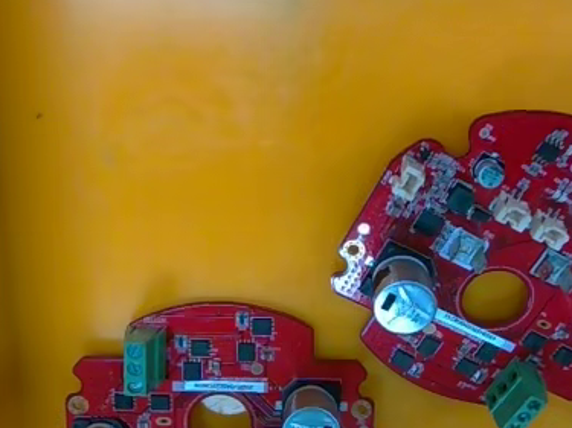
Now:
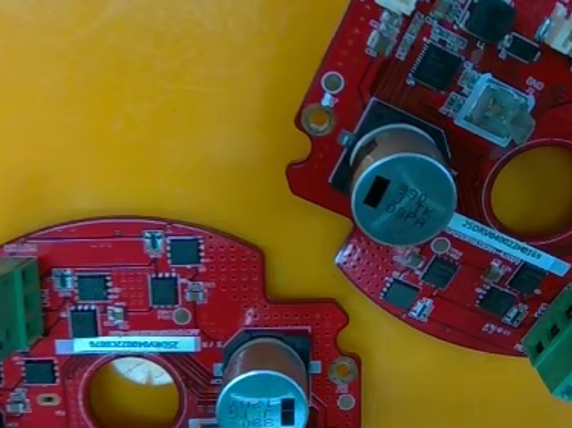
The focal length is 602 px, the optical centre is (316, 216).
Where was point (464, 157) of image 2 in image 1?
[445, 275]
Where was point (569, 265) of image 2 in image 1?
[515, 345]
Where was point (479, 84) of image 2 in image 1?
[454, 233]
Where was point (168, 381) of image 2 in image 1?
[244, 412]
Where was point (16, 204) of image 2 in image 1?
[153, 291]
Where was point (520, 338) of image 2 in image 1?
[483, 392]
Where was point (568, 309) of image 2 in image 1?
[513, 374]
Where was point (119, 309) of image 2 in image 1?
[216, 363]
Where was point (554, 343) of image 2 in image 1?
[503, 396]
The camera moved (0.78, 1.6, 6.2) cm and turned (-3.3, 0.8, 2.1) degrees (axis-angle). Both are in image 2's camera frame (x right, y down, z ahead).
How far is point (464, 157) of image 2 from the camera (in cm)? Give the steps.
In image 1: (445, 275)
Lens distortion: small
With the camera's turn undone = (445, 275) rotated by (3.3, -0.8, -2.1) degrees = (437, 235)
Disparity in y = 235 - 157 = 78 px
Pixels from centre = 235 - 216 = 19 px
Depth = (focal length * move down - pixels from centre * move ahead) / disparity = (602 * 1.6 - 19 * 6.2) / 78 = (963.2 - 117.8) / 78 = 845.4 / 78 = 10.8 cm
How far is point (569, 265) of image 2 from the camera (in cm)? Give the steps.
In image 1: (515, 345)
Lens distortion: small
With the camera's turn undone = (515, 345) rotated by (3.3, -0.8, -2.1) degrees = (508, 302)
Disparity in x = 508 - 569 = -61 px
Pixels from centre = 508 - 316 = 192 px
Depth = (focal length * move right - pixels from centre * move ahead) / disparity = (602 * 0.78 - 192 * 6.2) / (-61) = (469.56 - 1190.4) / (-61) = -720.84 / (-61) = 11.8 cm
